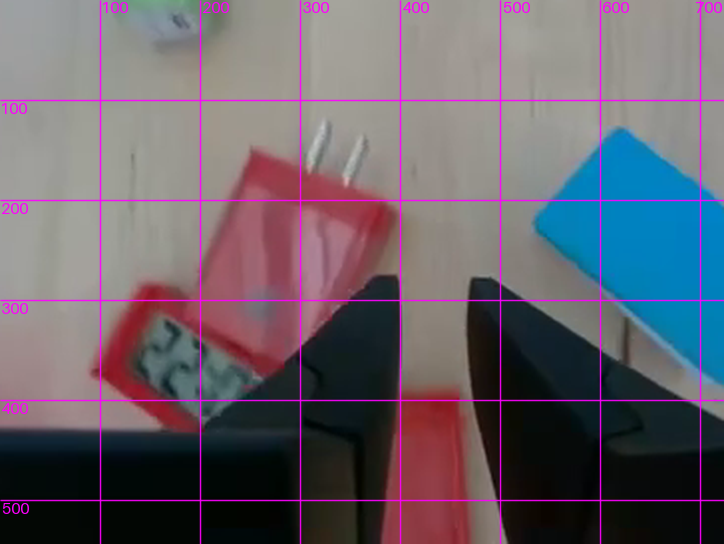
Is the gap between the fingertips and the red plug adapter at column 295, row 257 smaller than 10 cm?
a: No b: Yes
b
